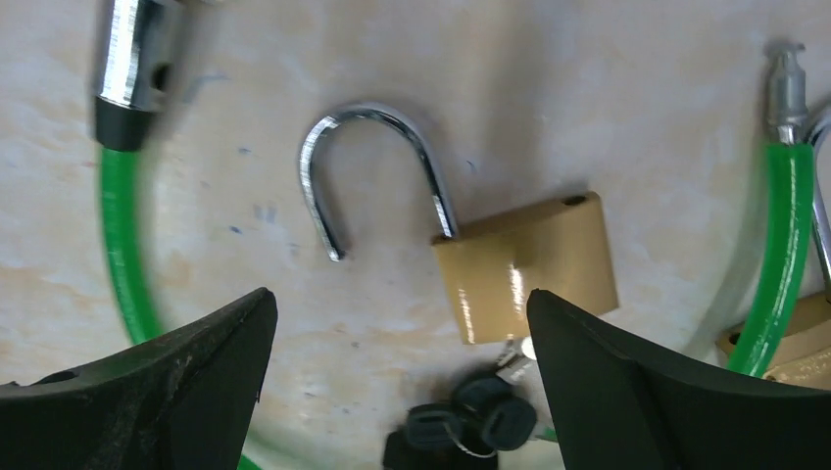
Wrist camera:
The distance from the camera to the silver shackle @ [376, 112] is 158 mm.
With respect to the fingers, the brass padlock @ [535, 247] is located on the right.
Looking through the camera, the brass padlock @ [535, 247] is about 164 mm away.
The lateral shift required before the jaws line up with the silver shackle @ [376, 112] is 10 mm left.
